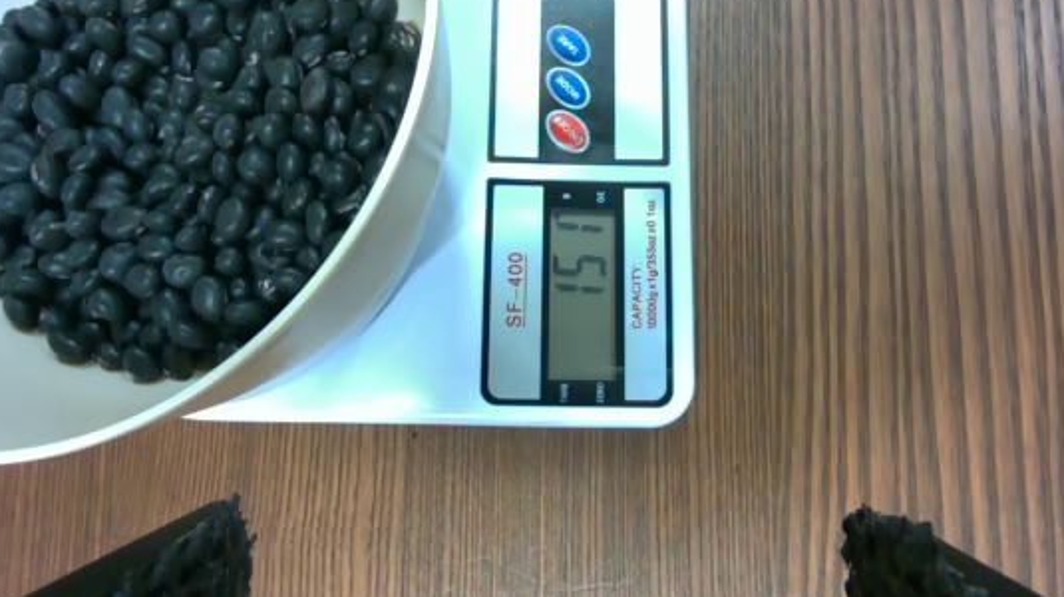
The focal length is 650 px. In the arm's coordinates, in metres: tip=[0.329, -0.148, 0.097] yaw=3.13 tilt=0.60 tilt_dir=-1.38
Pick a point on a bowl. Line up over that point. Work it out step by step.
Bowl: at (20, 408)
Where the gripper would land: (606, 469)
Gap right in the picture ≈ -0.127 m
Gap up in the picture ≈ 0.018 m
Picture right, in the arm's axes = (cos(yaw), sin(yaw)) = (cos(3.13), sin(3.13)) = (-1.000, 0.012)
Picture up, in the arm's axes = (-sin(yaw), cos(yaw)) = (-0.012, -1.000)
Move = gap right × picture right + gap up × picture up = -0.127 × (-1.000, 0.012) + 0.018 × (-0.012, -1.000) = (0.127, -0.020) m
New position = tip + move = (0.329, -0.148) + (0.127, -0.020) = (0.456, -0.168) m
Length of the move = √(0.127² + (-0.020)²) = 0.129 m
Lined up to begin with (within 0.02 m)? 0.129 ≥ 0.02, so no
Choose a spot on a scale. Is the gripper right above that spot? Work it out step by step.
Scale: at (530, 333)
Where the gripper would land: (606, 469)
Gap right in the picture ≈ -0.021 m
Gap up in the picture ≈ 0.041 m
Picture right, in the arm's axes = (cos(yaw), sin(yaw)) = (cos(3.13), sin(3.13)) = (-1.000, 0.012)
Picture up, in the arm's axes = (-sin(yaw), cos(yaw)) = (-0.012, -1.000)
Move = gap right × picture right + gap up × picture up = -0.021 × (-1.000, 0.012) + 0.041 × (-0.012, -1.000) = (0.021, -0.041) m
New position = tip + move = (0.329, -0.148) + (0.021, -0.041) = (0.350, -0.189) m
Length of the move = √(0.021² + (-0.041)²) = 0.046 m
Lined up (within 0.02 m)? 0.046 ≥ 0.02, so no
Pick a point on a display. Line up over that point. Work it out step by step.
Display: at (583, 229)
Where the gripper would land: (606, 469)
Gap right in the picture ≈ -0.006 m
Gap up in the picture ≈ 0.073 m
Picture right, in the arm's axes = (cos(yaw), sin(yaw)) = (cos(3.13), sin(3.13)) = (-1.000, 0.012)
Picture up, in the arm's axes = (-sin(yaw), cos(yaw)) = (-0.012, -1.000)
Move = gap right × picture right + gap up × picture up = -0.006 × (-1.000, 0.012) + 0.073 × (-0.012, -1.000) = (0.005, -0.073) m
New position = tip + move = (0.329, -0.148) + (0.005, -0.073) = (0.334, -0.221) m
Length of the move = √(0.005² + (-0.073)²) = 0.073 m
Lined up to begin with (within 0.02 m)? 0.073 ≥ 0.02, so no
